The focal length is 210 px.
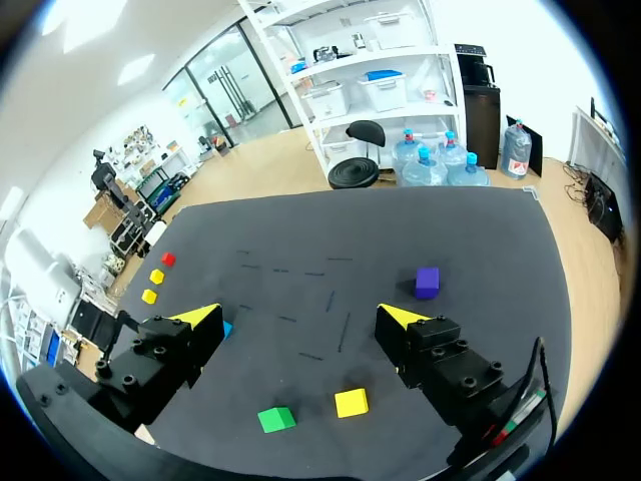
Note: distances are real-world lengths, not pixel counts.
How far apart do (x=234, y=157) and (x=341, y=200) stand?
358.3cm

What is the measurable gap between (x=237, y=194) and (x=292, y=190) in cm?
80.3

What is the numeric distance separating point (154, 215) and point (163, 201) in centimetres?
38.1

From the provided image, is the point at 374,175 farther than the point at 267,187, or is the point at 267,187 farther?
the point at 267,187

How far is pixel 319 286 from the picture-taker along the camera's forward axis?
1.059 ft

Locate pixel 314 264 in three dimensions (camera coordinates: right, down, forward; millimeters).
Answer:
(14, 52, 355)

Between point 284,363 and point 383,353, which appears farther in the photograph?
point 284,363

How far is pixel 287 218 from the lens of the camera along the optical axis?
468 mm

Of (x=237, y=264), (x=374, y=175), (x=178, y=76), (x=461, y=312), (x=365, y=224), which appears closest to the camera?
(x=461, y=312)

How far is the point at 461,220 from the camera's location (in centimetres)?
29.0

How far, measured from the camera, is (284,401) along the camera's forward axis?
0.699 ft

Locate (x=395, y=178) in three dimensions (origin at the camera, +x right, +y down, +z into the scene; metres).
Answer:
(0.606, -0.375, 1.337)

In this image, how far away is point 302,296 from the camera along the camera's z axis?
322mm

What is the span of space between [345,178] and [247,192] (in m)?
1.448

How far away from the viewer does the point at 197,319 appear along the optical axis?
0.266 feet

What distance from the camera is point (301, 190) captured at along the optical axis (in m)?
1.910

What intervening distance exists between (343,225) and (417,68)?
1.605 m

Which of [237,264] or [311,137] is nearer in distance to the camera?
[237,264]

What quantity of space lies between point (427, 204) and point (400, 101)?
1.107 metres

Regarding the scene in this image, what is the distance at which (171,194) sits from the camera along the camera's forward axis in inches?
136.65

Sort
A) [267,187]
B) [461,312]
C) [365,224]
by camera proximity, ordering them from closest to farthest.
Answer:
[461,312] < [365,224] < [267,187]

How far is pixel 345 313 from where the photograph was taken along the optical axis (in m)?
0.276

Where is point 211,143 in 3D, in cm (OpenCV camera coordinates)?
(-205.4, -193.9, 397.1)
